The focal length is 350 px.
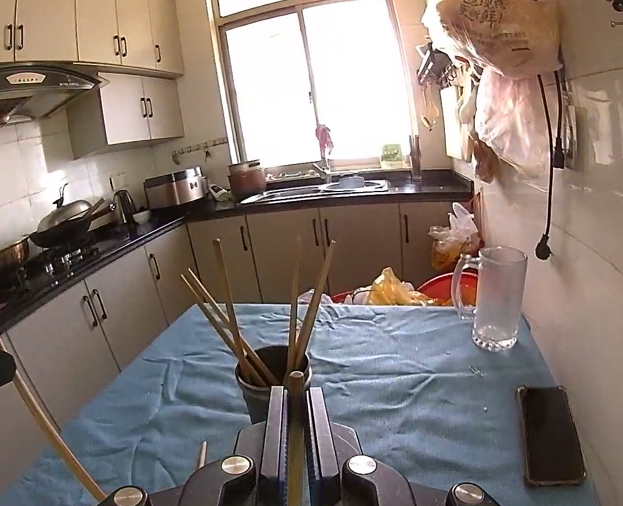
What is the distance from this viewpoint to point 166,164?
7.424 feet

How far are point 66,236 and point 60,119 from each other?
0.79 m

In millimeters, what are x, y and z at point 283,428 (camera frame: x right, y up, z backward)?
(-7, -50, -89)

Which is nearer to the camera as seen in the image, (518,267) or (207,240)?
(518,267)

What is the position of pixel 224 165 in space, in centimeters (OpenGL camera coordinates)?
(-56.2, 59.1, -218.5)

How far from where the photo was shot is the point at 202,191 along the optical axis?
181.7 centimetres

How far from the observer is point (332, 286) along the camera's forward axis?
1705mm

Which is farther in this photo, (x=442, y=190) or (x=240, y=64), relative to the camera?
(x=240, y=64)

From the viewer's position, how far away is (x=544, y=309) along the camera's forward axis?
664 mm

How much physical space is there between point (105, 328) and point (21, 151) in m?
1.03

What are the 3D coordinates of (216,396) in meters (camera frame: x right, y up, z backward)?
(-0.137, -0.204, -0.453)

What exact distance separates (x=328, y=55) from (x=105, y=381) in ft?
7.01

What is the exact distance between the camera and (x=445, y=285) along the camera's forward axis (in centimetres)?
101.6

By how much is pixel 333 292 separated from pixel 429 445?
1.38 metres

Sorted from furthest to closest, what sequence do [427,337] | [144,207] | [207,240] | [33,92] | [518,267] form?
[144,207], [207,240], [33,92], [427,337], [518,267]

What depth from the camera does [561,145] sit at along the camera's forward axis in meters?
0.51

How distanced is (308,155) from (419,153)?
2.347 feet

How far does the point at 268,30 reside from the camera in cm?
194.8

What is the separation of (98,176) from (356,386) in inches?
78.35

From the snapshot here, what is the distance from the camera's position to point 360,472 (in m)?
0.07

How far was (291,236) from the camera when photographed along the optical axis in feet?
5.46

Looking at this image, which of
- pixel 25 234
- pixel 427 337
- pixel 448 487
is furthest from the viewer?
pixel 25 234
